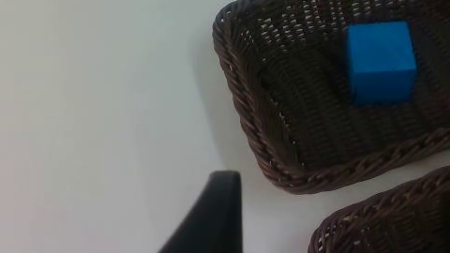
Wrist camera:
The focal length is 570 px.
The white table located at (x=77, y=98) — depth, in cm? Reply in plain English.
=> From where the picture was taken, the white table located at (x=77, y=98) is about 54.7 cm away.
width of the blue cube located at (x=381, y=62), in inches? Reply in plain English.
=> The real-world width of the blue cube located at (x=381, y=62) is close to 2.2 in.
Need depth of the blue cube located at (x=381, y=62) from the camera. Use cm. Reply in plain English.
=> The depth of the blue cube located at (x=381, y=62) is 46.3 cm.
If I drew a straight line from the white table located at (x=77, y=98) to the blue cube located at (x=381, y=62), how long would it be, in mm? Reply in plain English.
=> The distance of the white table located at (x=77, y=98) from the blue cube located at (x=381, y=62) is about 285 mm.
